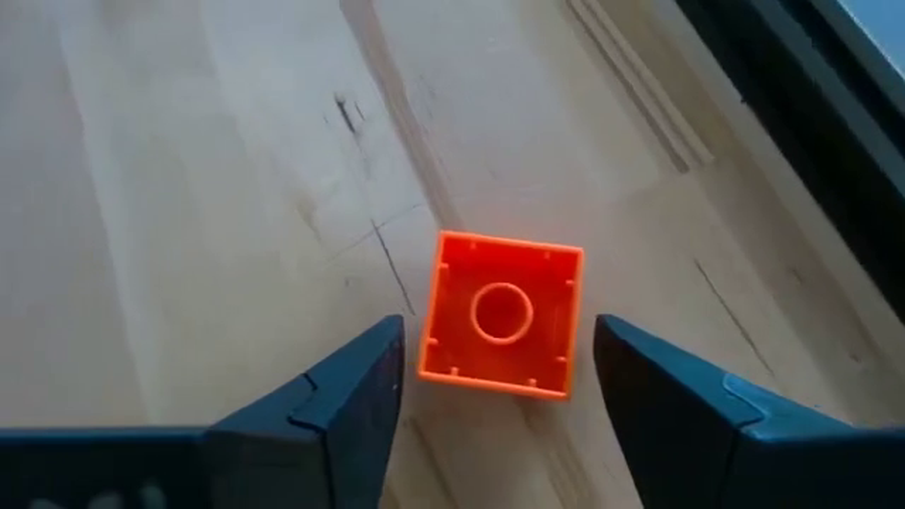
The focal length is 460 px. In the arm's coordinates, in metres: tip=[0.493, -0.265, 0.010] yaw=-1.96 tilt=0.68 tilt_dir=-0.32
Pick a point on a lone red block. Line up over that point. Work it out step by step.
Lone red block: at (502, 314)
Where the gripper would land: (507, 334)
Gap right in the image ≈ -0.001 m
Gap up in the image ≈ 0.003 m
Image right, in the arm's axes = (cos(yaw), sin(yaw)) = (cos(-1.96), sin(-1.96)) = (-0.379, -0.925)
Image up, in the arm's axes = (-sin(yaw), cos(yaw)) = (0.925, -0.379)
Move = gap right × image right + gap up × image up = -0.001 × (-0.379, -0.925) + 0.003 × (0.925, -0.379) = (0.003, 0.000) m
New position = tip + move = (0.493, -0.265) + (0.003, 0.000) = (0.496, -0.265) m
Length of the move = √(0.003² + 0.000²) = 0.003 m
Lined up before the move (within 0.02 m)? 0.003 < 0.02, so yes
